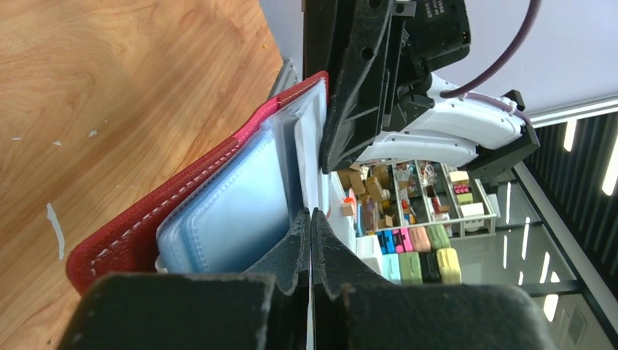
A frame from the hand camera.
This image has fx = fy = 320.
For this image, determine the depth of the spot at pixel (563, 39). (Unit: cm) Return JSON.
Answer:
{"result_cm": 62.2}
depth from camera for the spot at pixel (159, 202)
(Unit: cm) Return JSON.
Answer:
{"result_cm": 8.8}
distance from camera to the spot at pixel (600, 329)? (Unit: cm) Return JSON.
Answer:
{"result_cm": 343.8}
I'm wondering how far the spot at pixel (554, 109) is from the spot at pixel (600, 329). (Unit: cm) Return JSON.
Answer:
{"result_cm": 415.4}
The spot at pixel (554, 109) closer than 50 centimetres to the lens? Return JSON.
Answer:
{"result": false}
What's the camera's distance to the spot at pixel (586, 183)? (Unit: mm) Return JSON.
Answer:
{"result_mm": 3663}
